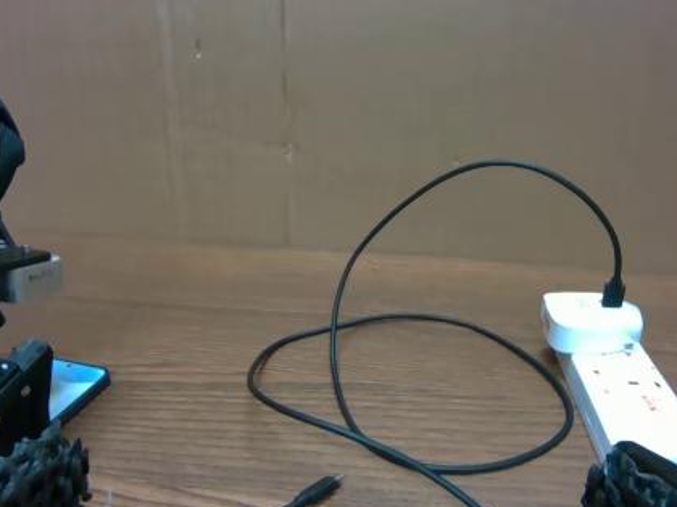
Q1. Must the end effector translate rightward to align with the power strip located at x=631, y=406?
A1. Yes.

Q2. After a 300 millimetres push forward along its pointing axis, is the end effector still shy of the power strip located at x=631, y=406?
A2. No.

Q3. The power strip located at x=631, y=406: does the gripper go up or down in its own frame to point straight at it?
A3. Down.

